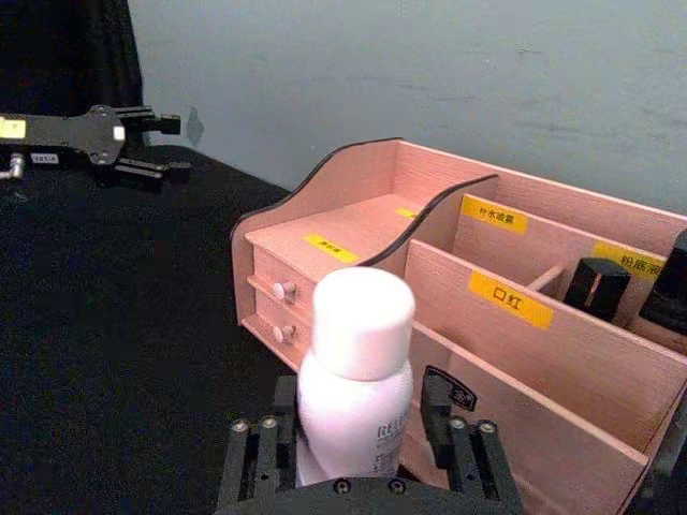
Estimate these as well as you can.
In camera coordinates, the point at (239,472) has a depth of 11.7 cm.
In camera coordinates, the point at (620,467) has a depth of 16.0 cm.
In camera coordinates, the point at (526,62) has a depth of 37.8 cm.
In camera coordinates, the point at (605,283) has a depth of 21.9 cm.
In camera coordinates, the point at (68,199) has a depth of 58.2 cm.
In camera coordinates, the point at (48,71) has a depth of 79.7 cm.
